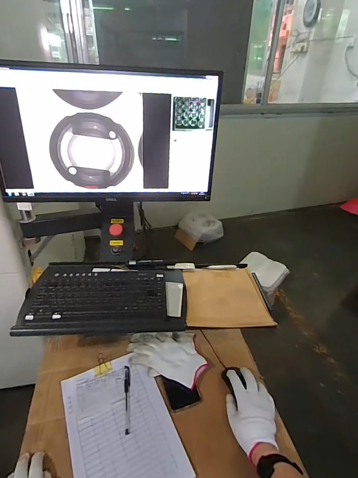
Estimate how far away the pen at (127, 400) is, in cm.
64.0
